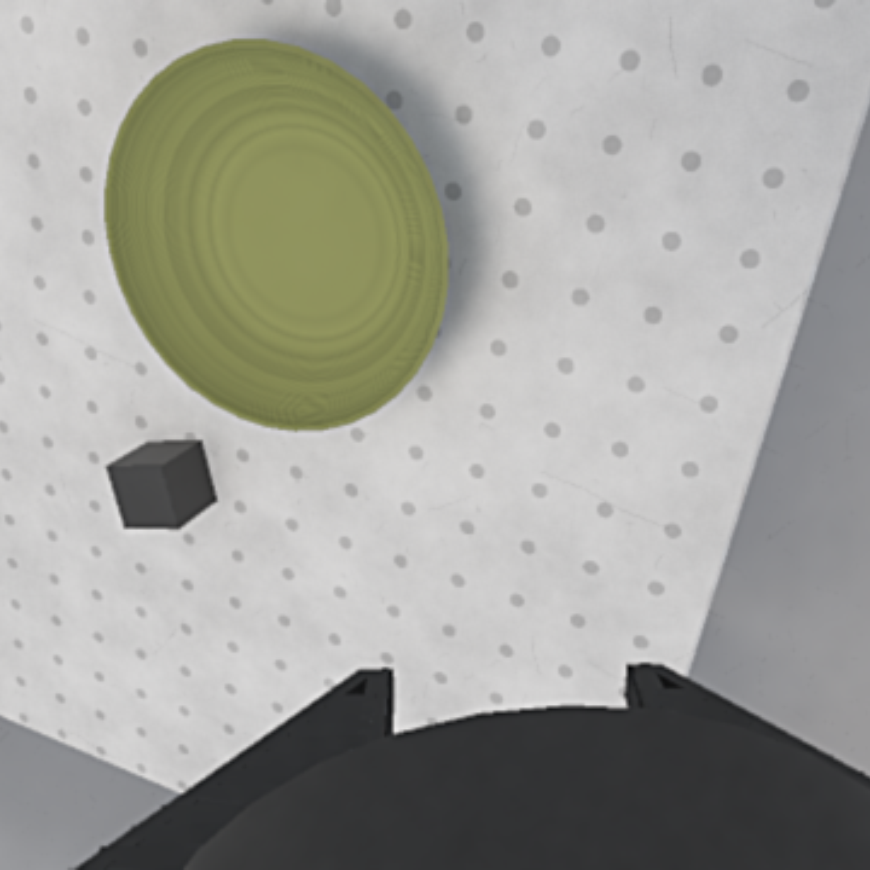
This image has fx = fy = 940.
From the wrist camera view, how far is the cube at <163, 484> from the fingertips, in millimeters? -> Approximately 400 mm
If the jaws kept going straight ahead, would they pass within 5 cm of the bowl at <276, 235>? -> No
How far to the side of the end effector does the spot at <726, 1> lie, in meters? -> Right: 0.10 m
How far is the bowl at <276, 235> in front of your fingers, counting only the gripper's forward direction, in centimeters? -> Approximately 35 cm
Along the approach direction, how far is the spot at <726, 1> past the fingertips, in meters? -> Approximately 0.28 m
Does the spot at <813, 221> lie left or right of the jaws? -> Right
